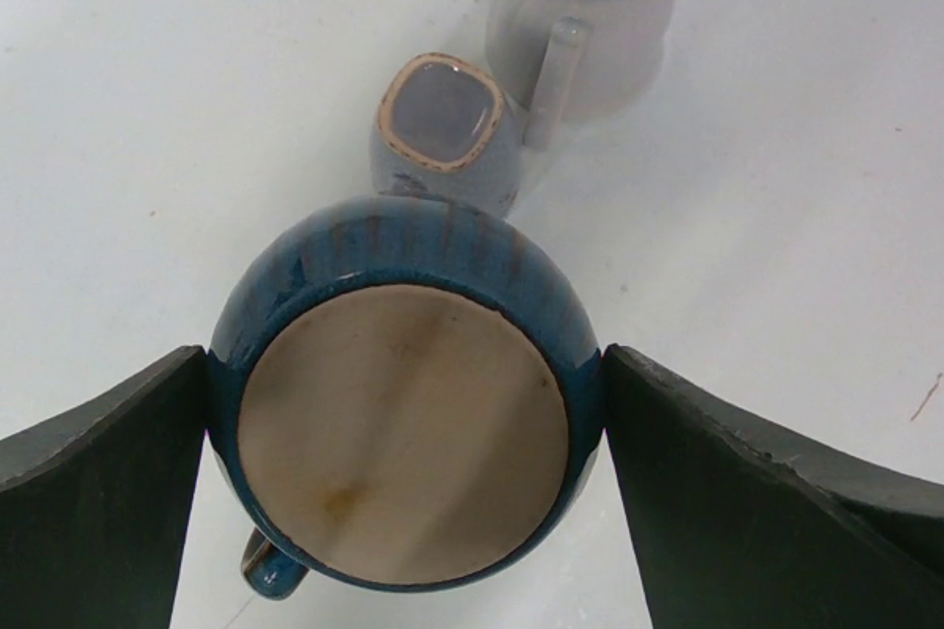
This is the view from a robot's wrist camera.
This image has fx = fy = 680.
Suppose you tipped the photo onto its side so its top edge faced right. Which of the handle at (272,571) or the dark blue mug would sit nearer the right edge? The dark blue mug
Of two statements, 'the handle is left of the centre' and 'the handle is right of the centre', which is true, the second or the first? The first
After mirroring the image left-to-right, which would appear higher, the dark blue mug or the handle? The dark blue mug
